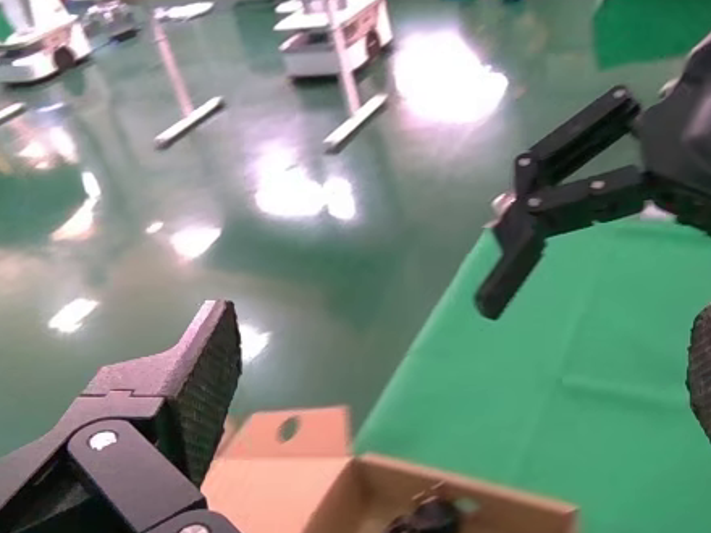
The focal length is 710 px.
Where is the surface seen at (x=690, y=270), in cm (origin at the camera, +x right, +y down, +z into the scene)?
(35.7, 0.4, 71.6)

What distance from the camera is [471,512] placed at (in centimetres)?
52.2

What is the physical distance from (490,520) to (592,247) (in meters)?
0.38

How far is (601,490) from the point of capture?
53.2 cm

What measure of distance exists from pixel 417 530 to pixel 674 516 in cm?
19.3

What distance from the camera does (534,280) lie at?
2.501ft

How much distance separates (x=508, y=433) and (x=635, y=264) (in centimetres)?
26.8

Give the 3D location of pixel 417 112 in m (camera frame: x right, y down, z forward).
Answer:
(0.312, -0.750, 3.438)

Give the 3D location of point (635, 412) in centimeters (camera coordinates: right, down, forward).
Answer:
(24.3, 12.7, 58.5)

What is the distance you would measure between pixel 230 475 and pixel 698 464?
1.285ft

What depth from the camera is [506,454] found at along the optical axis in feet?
1.92

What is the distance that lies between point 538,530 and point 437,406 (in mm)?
175

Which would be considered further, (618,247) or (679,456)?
(618,247)

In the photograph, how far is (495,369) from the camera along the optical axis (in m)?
0.67

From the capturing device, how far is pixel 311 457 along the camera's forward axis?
1.954 ft

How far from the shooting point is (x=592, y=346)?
2.168 ft

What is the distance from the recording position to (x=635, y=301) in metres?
0.70

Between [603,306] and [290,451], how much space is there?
1.131ft

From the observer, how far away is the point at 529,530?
500 mm
